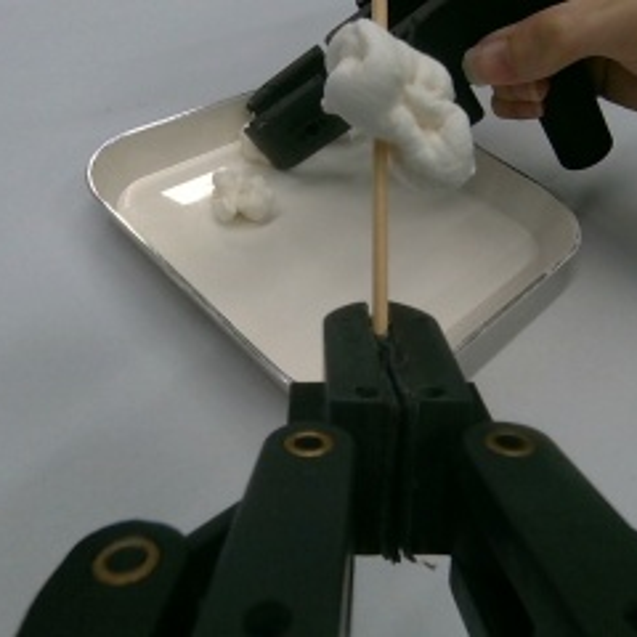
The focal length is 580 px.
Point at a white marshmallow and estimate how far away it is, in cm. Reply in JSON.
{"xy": [388, 86], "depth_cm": 9.6}
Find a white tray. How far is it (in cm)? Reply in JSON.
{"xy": [487, 237], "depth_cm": 24.1}
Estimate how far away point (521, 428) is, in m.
0.074
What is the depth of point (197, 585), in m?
0.059
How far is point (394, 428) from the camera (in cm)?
8.0
